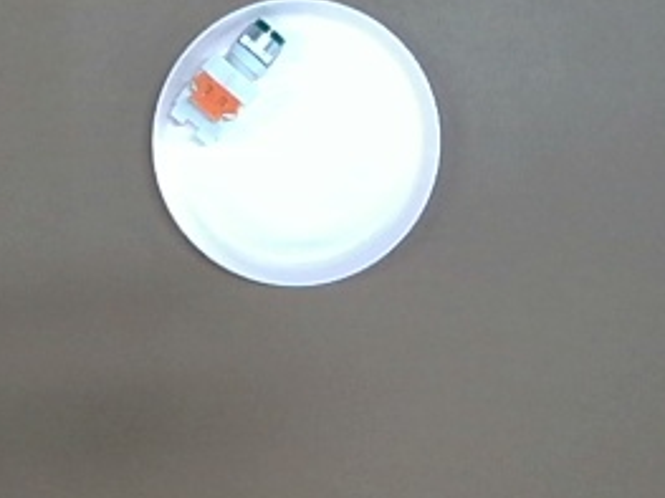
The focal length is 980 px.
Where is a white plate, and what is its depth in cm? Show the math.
Location: (314, 183)
Opposite edges: (152, 141), (438, 141)
Size in pixels = 438 - 152 = 286 px
Real size ≈ 18.3 cm
Distance = focal length · real size / size in pixels = 980 · 18.3 / 286 = 62.7 cm
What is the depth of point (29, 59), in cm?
64.2
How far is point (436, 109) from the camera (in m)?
0.625
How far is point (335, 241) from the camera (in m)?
0.643
